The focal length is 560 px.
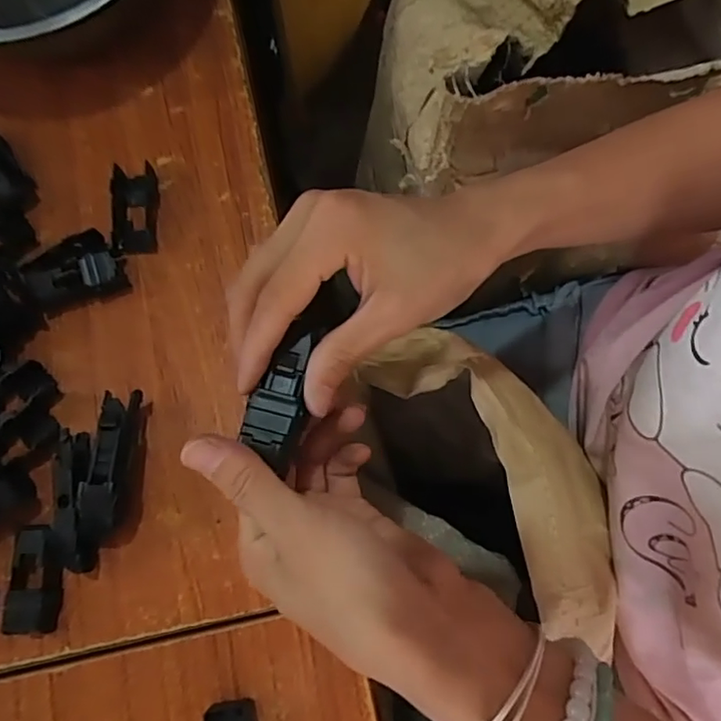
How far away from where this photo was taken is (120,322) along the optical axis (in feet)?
1.10

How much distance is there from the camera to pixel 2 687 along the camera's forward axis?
284 millimetres

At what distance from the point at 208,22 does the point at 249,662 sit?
399 millimetres

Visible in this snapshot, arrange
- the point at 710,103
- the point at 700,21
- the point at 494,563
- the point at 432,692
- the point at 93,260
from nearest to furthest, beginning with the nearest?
the point at 432,692 → the point at 710,103 → the point at 93,260 → the point at 494,563 → the point at 700,21

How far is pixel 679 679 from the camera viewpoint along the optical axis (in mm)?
309

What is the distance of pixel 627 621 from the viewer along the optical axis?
1.038 ft

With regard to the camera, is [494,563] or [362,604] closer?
[362,604]

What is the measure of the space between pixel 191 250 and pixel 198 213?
1.04 inches

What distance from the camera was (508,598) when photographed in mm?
340

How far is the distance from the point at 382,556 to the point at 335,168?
29.36 inches

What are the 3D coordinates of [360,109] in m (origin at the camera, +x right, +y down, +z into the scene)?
(0.001, -0.346, 0.778)

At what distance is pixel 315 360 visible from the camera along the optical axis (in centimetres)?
22.1

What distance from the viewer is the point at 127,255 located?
0.34 metres

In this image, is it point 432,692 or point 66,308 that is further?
point 66,308

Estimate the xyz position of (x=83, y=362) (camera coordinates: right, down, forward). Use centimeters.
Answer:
(-16.2, 0.1, 32.9)

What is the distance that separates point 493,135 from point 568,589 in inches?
9.31

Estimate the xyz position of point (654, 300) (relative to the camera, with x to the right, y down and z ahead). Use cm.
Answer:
(19.1, -3.9, 36.6)

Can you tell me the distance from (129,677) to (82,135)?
0.32 meters

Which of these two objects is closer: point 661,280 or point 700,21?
point 661,280

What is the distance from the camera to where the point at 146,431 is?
0.32 meters

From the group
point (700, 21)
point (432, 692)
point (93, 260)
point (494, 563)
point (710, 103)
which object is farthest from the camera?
point (700, 21)

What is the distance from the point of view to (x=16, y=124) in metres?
0.37

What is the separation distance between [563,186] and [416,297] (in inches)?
3.49
